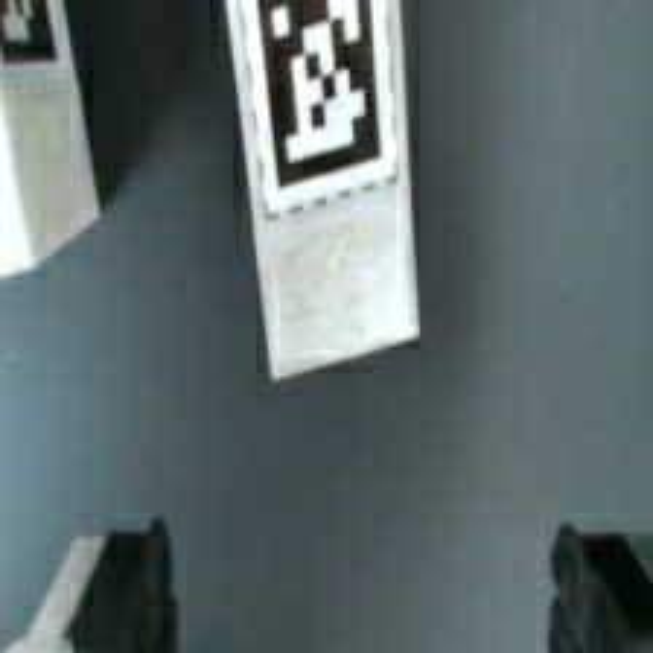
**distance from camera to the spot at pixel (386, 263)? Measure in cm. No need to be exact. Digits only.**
9

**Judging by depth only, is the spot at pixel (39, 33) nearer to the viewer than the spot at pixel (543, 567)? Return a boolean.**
True

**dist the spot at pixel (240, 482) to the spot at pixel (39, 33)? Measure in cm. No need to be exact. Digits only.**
8

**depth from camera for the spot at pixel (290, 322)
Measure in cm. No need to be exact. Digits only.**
9

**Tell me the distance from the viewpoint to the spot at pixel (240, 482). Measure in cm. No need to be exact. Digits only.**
13

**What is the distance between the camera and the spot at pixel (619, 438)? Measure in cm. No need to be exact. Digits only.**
14

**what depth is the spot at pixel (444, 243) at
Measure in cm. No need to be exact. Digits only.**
12

